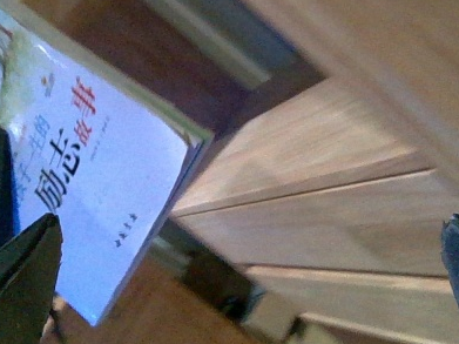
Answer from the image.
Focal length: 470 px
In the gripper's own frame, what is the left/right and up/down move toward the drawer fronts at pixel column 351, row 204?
right: 118 mm and down: 202 mm
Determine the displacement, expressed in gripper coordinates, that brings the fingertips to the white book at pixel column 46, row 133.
left: 88 mm, down: 47 mm and forward: 119 mm
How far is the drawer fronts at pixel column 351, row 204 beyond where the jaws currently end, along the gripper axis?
approximately 253 mm
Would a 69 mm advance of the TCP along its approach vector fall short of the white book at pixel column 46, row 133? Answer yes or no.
yes
